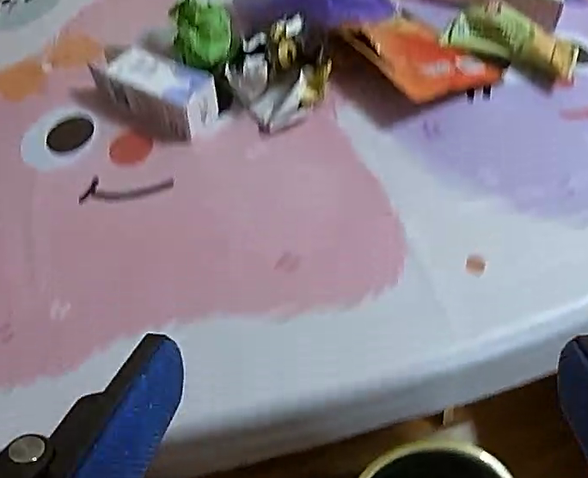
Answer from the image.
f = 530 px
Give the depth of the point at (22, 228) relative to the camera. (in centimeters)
33.9
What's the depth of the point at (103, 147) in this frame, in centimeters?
37.6
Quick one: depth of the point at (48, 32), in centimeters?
46.1
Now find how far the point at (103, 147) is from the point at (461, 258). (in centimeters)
26.5
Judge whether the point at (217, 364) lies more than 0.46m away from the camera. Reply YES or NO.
NO.
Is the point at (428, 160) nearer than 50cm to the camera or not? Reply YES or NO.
YES.
